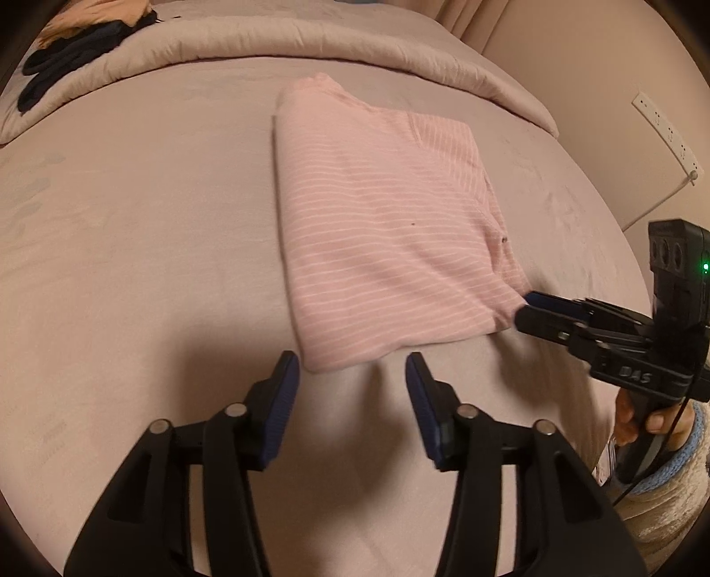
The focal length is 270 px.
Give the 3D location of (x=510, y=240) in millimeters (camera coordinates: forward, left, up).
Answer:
(218, -139, 47)

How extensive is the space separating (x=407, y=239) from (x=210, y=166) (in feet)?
0.468

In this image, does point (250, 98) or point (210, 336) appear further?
point (250, 98)

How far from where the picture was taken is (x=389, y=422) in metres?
0.127

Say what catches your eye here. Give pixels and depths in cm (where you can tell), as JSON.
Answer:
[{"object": "pink striped shirt", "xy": [381, 231], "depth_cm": 15.6}, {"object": "bed sheet", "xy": [132, 248], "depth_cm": 12.3}, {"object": "power strip", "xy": [666, 129]}, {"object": "rolled duvet", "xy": [275, 40]}]

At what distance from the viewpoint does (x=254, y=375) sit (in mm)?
119

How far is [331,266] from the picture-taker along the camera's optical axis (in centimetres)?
14.4

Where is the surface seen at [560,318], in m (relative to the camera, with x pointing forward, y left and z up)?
(0.128, -0.118, -0.015)

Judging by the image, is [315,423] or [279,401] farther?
[315,423]

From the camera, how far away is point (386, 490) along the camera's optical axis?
0.111 metres

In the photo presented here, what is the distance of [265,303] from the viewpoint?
135 millimetres

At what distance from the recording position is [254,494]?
0.310 ft

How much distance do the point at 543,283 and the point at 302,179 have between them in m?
0.220

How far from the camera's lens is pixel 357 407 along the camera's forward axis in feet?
0.415

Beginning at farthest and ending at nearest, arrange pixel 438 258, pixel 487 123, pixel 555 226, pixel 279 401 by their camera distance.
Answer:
pixel 487 123 → pixel 555 226 → pixel 438 258 → pixel 279 401

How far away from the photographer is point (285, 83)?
0.774 feet

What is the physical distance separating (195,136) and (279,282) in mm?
150

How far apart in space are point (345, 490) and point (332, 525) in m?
0.021
